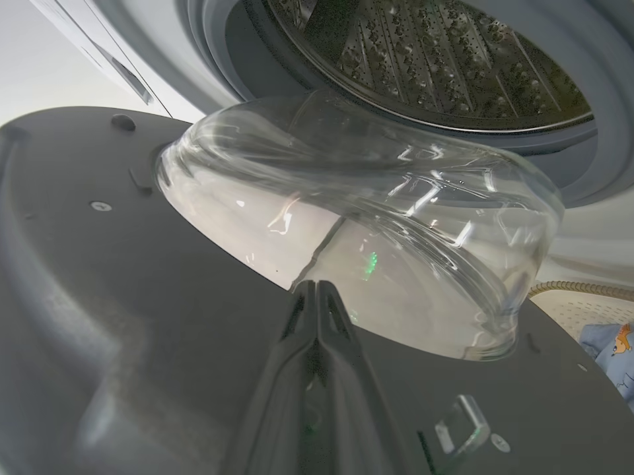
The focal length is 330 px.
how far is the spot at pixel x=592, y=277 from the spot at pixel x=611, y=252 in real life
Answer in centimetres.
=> The direct distance between the spot at pixel x=611, y=252 and the spot at pixel x=592, y=277 works out to 10.1 cm.
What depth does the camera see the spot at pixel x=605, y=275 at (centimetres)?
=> Relative to the camera, the spot at pixel x=605, y=275 sits at a depth of 34.9 cm.
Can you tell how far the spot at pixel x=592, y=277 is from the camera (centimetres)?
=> From the lens, the spot at pixel x=592, y=277 is about 37.5 cm away.
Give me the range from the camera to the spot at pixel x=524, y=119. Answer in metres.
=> The spot at pixel x=524, y=119 is at a depth of 0.340 m.
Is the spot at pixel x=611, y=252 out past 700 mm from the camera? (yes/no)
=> no
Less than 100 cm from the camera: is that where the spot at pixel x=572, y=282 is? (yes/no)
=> yes
